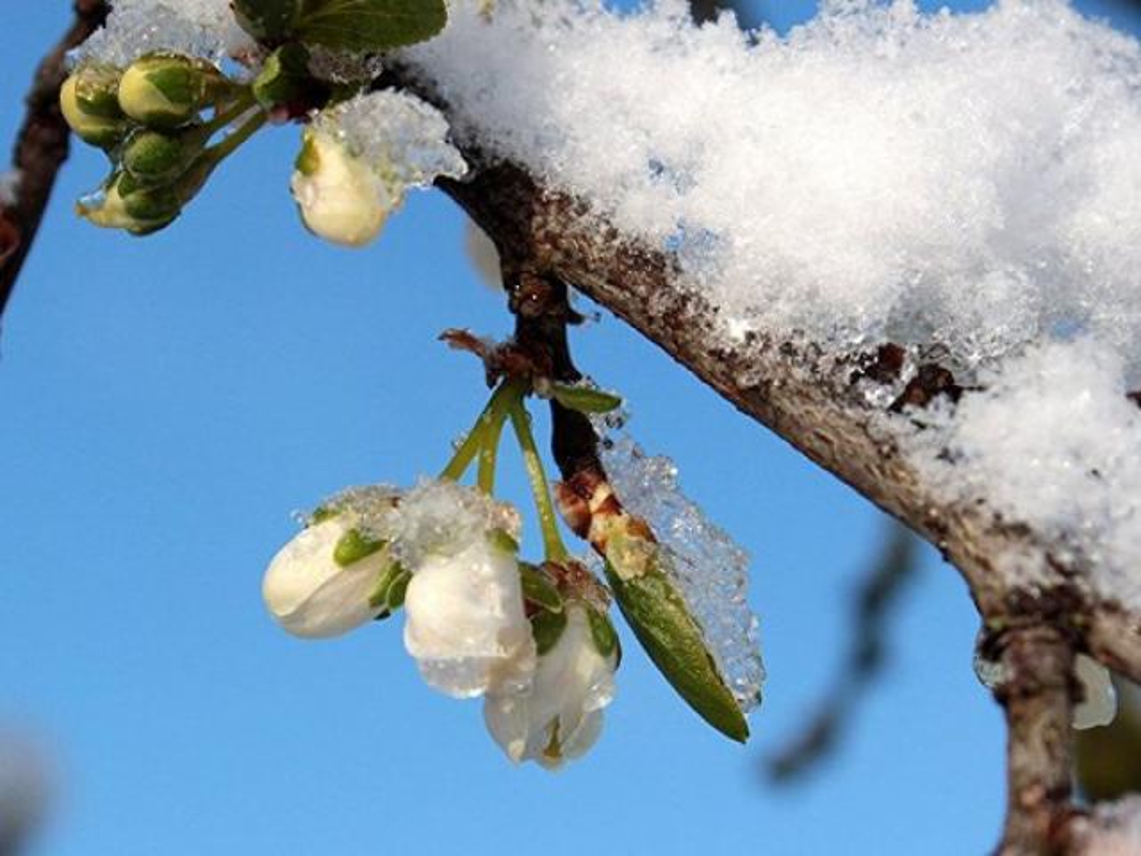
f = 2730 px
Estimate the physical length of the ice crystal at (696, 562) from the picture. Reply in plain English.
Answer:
The estimated length of the ice crystal at (696, 562) is 1.8 cm.
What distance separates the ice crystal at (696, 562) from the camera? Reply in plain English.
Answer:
Judging by eye, the ice crystal at (696, 562) is 16.5 cm from the camera.
